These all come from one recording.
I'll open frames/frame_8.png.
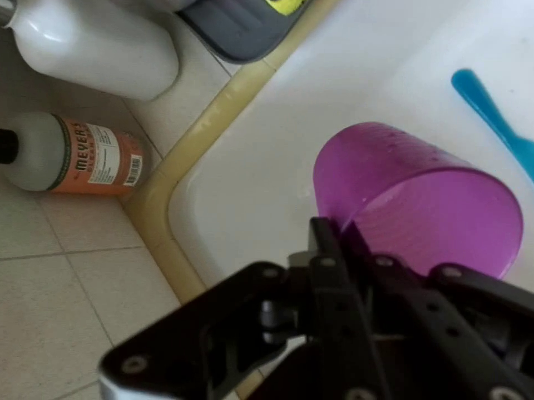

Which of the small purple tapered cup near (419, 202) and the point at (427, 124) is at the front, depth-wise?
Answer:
small purple tapered cup near (419, 202)
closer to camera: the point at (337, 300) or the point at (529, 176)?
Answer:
point at (337, 300)
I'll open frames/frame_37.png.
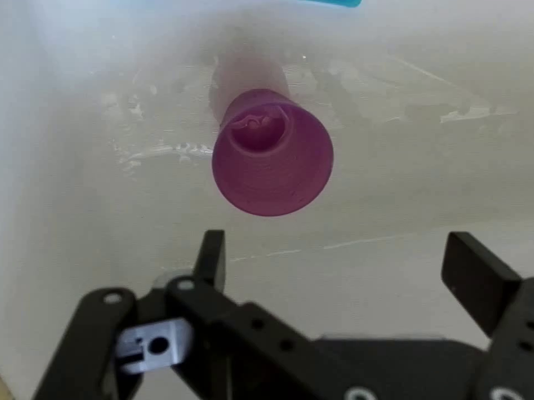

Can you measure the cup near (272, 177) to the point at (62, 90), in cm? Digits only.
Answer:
16.2
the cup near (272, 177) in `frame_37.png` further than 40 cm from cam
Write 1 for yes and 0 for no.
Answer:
0
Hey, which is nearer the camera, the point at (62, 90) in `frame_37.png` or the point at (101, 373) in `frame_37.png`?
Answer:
point at (101, 373) in `frame_37.png`
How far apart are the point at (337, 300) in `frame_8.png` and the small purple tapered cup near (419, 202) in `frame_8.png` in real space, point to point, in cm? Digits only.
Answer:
12.1
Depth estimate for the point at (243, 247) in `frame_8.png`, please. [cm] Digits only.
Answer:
43.7
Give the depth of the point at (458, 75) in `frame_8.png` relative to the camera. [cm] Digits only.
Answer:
44.3
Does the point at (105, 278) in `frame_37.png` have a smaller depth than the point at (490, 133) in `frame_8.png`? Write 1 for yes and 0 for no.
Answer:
1
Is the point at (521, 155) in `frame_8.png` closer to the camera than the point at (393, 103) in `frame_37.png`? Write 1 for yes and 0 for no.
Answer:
0
